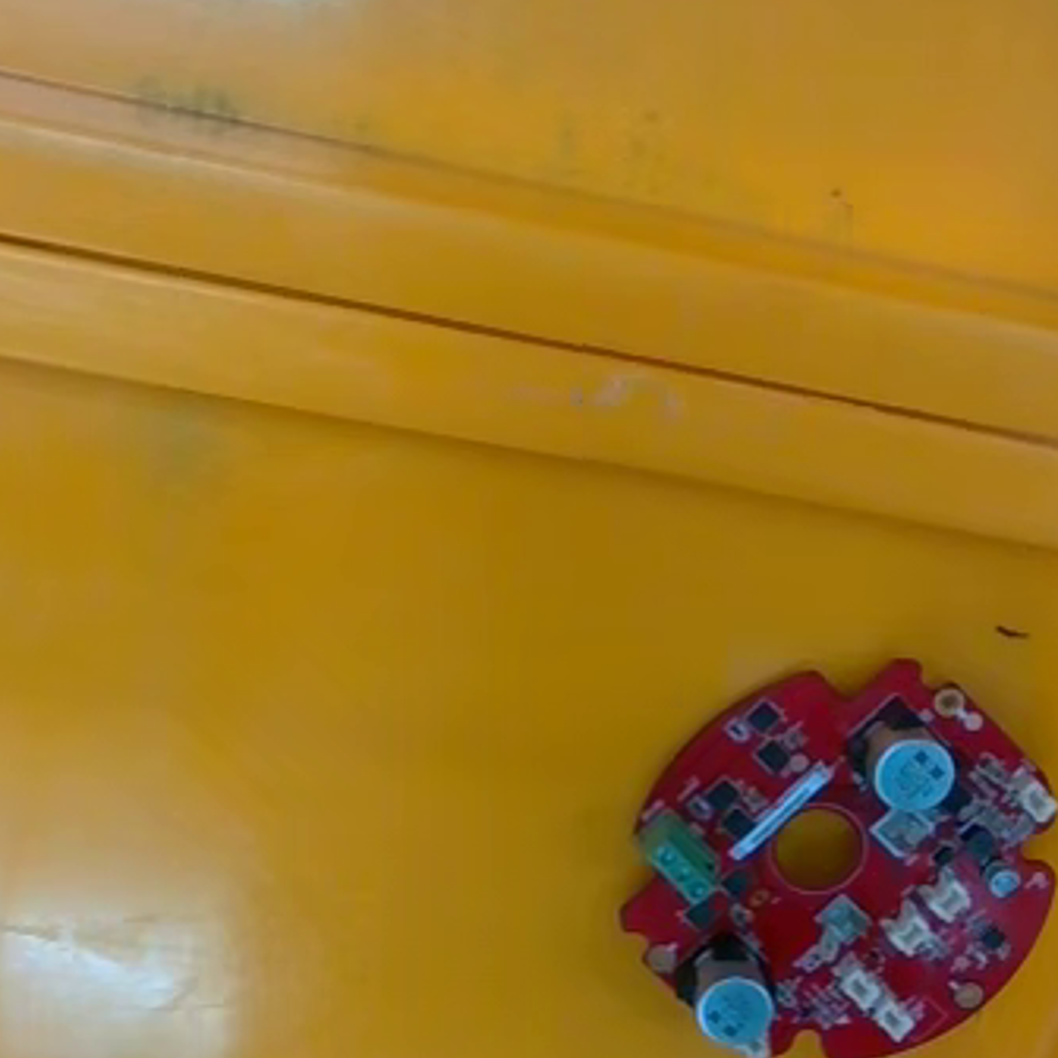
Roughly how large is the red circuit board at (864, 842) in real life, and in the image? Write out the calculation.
Real size ≈ 7.4 cm
Opposite edges: (755, 965), (982, 712)
Apparent size = √((982 − 755)² + (965 − 712)²) = 340 px
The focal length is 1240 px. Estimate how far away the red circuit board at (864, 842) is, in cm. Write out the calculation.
Distance from the camera = focal length × real size / apparent size = 1240 × 7.4 / 340 = 27.0 cm
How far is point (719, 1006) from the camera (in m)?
0.259
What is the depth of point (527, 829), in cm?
27.2
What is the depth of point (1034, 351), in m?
0.177
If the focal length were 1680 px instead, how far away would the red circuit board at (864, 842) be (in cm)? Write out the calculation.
Distance from the camera = focal length × real size / apparent size = 1680 × 7.4 / 340 = 36.6 cm
